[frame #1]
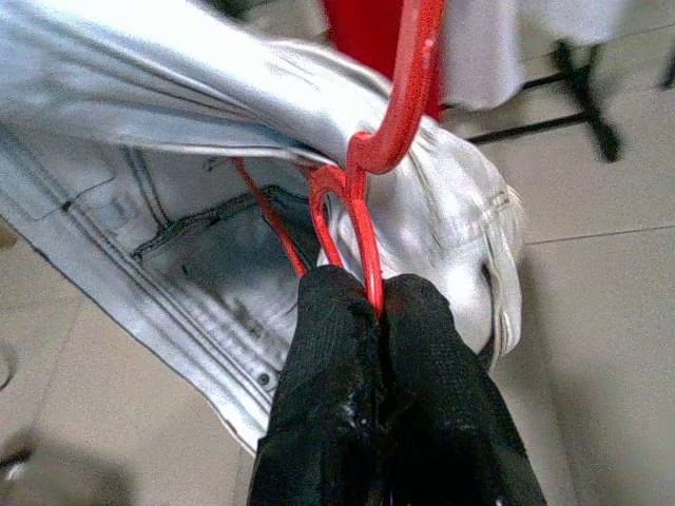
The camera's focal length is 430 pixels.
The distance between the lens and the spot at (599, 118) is 84.7cm.
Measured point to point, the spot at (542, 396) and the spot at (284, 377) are 72.9cm apart.
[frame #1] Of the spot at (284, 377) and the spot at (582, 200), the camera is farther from the spot at (582, 200).
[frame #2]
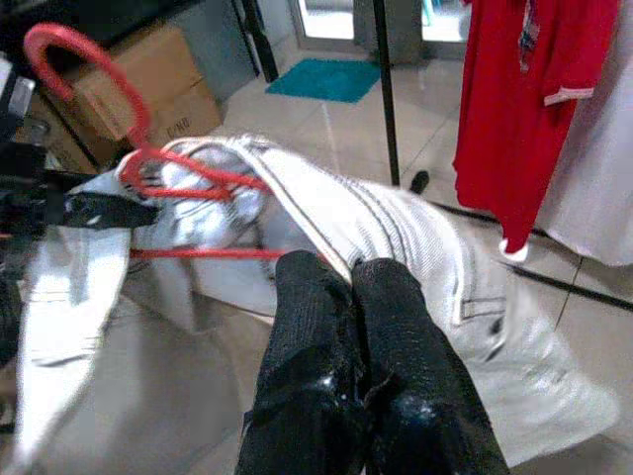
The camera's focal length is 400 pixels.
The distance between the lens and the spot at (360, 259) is 10.2cm.
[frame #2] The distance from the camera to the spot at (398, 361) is 6.0cm.
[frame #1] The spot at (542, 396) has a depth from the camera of 67.5cm.
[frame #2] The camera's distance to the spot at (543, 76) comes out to 59.5cm.
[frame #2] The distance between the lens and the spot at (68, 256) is 20.7cm.
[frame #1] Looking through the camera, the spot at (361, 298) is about 7.7cm away.
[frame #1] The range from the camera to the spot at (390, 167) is 7.4cm.
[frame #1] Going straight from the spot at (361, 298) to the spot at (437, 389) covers 2.2cm.
